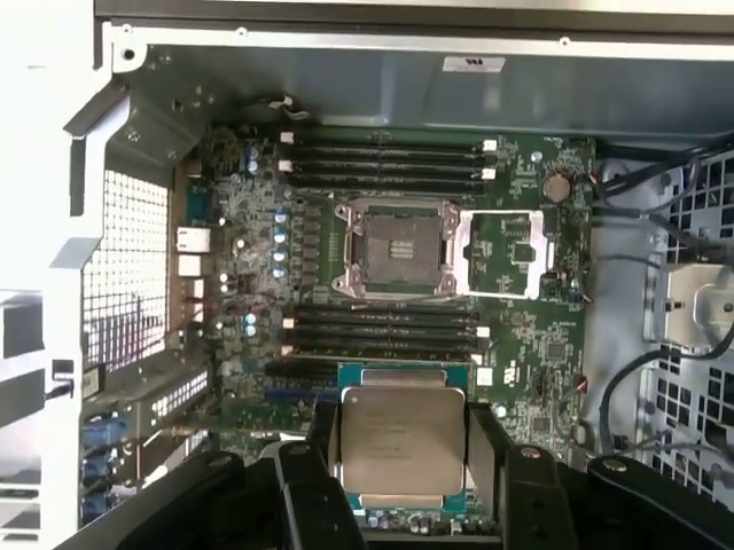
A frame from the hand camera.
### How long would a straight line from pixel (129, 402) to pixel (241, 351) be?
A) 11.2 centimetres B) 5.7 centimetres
A) 11.2 centimetres

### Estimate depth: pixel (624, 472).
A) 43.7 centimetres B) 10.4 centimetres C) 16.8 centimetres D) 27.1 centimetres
B) 10.4 centimetres

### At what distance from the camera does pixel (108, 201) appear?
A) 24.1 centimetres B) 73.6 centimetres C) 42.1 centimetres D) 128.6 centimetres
A) 24.1 centimetres

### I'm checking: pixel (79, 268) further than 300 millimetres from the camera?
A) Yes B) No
B) No

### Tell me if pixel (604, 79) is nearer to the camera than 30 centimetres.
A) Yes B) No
A) Yes

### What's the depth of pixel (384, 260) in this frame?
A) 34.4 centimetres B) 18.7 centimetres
A) 34.4 centimetres

